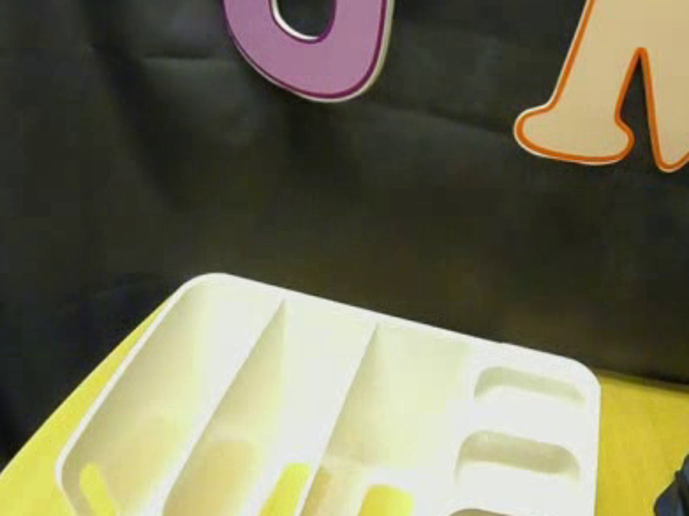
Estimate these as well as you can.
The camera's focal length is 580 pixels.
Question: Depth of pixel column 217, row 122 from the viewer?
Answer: 647mm

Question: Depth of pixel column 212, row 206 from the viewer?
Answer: 704mm

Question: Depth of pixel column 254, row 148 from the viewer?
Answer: 652mm

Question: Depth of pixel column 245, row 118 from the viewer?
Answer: 637mm

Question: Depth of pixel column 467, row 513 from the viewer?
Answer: 319mm

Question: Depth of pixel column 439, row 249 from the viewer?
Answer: 654mm

